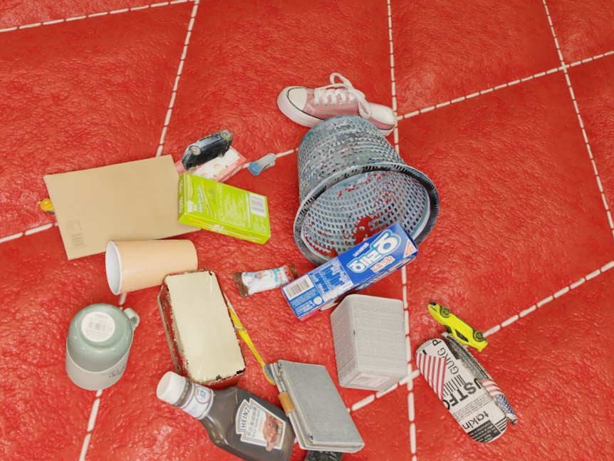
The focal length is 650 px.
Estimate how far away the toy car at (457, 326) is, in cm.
103.5
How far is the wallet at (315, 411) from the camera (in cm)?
88.3
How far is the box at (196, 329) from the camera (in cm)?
91.5
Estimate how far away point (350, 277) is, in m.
0.955
